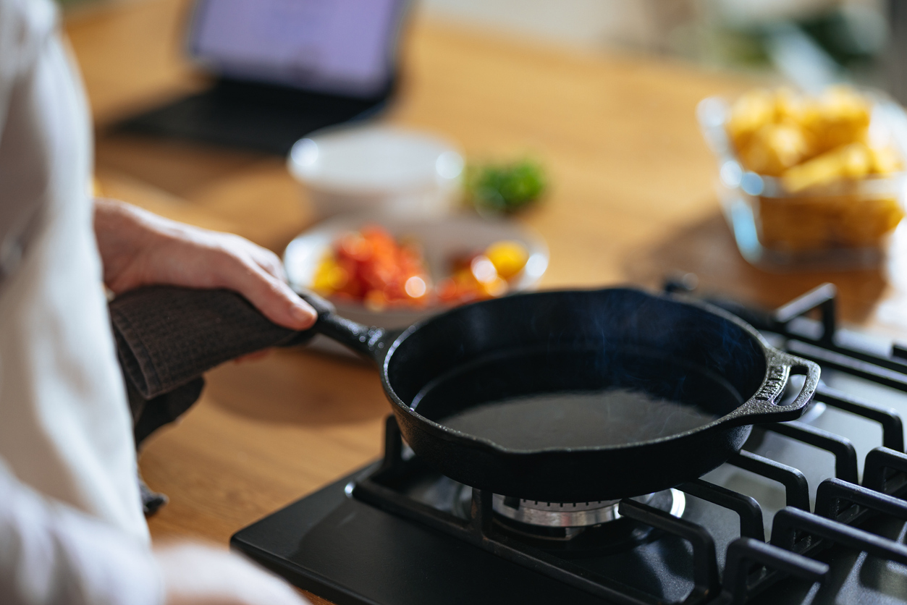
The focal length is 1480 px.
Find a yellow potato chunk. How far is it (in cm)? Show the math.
Location: (830, 168)
Endpoints: (782, 182), (873, 154)
Span in the image = √((873 − 782)² + (182 − 154)²) = 95 px
Physical span ≈ 7.7 cm
Depth = focal length × physical span ÷ span in the image = 1480 × 7.7 ÷ 95 = 120.0 cm
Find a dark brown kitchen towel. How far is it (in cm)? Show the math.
Location: (186, 335)
Endpoints: (117, 342), (326, 310)
Span in the image = √((326 − 117)² + (342 − 310)²) = 211 px
Physical span ≈ 13.3 cm
Depth = focal length × physical span ÷ span in the image = 1480 × 13.3 ÷ 211 = 93.3 cm
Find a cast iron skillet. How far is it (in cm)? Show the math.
Location: (579, 368)
Endpoints: (314, 328), (811, 397)
Span in the image = √((811 − 314)² + (397 − 328)²) = 502 px
Physical span ≈ 31.6 cm
Depth = focal length × physical span ÷ span in the image = 1480 × 31.6 ÷ 502 = 93.2 cm
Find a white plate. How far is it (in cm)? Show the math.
Location: (433, 247)
Endpoints: (284, 263), (547, 247)
Span in the image = √((547 − 284)² + (263 − 247)²) = 263 px
Physical span ≈ 23.2 cm
Depth = focal length × physical span ÷ span in the image = 1480 × 23.2 ÷ 263 = 130.6 cm
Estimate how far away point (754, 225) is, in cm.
127.2
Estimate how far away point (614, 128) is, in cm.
164.6
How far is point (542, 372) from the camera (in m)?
0.969
